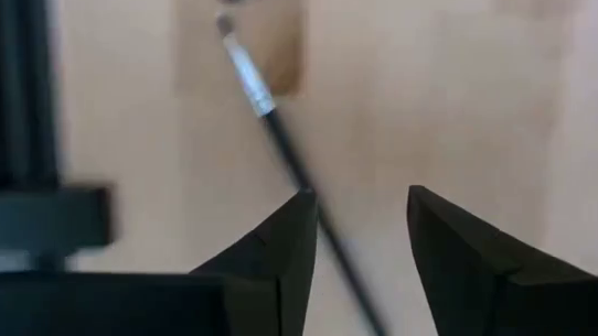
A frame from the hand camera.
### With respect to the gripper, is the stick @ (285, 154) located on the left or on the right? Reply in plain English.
Going by the photo, left.

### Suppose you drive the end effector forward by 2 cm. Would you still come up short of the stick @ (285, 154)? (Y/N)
Y

